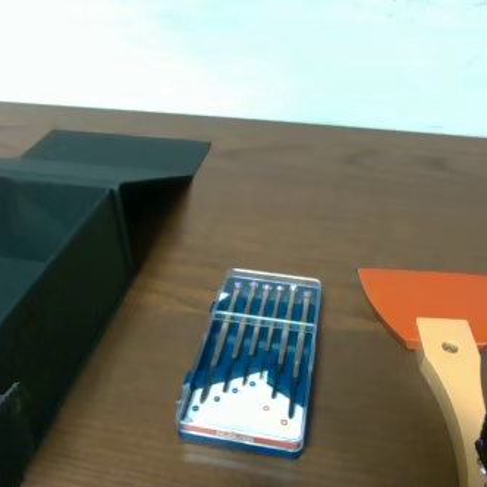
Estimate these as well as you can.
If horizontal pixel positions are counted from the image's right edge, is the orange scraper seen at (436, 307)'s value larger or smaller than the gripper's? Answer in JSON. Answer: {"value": "smaller"}
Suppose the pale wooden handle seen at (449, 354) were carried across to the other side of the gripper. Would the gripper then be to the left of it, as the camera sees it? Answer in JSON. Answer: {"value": "no"}
